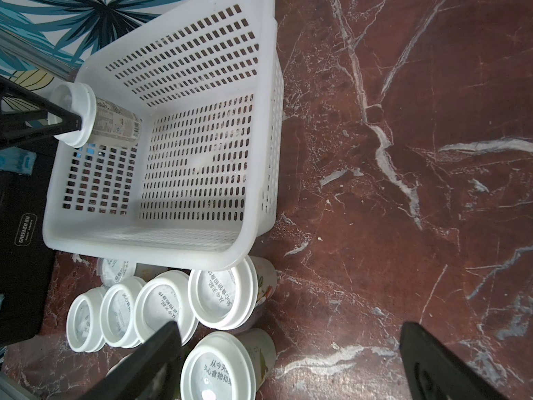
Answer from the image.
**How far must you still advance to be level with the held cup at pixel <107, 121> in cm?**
About 24.5 centimetres.

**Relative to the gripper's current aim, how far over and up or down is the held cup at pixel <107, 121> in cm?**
23.7 centimetres to the left; 4.1 centimetres up.

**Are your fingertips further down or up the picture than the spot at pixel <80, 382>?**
Up.

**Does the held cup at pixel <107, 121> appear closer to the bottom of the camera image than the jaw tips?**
No.

